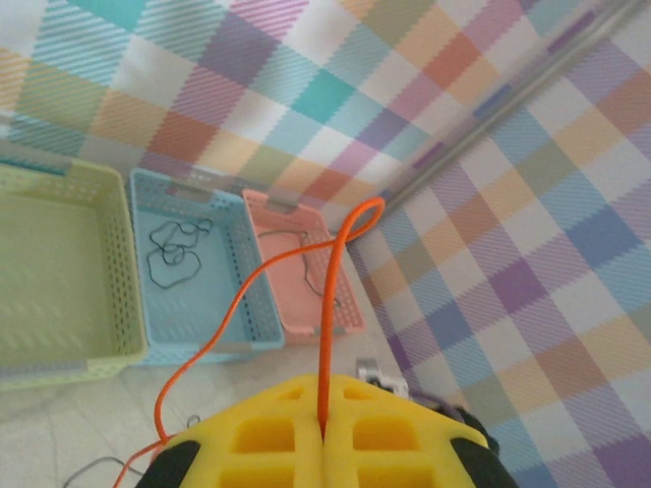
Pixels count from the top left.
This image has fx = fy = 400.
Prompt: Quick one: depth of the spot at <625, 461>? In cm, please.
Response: 66.4 centimetres or so.

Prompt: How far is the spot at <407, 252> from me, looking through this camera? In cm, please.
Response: Approximately 100.4 centimetres.

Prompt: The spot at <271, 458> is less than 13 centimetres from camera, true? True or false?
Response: true

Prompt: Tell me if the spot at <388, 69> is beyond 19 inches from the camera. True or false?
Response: true

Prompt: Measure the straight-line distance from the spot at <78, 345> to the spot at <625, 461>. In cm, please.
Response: Around 85.9 centimetres.

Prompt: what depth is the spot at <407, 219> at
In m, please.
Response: Close to 1.016 metres.

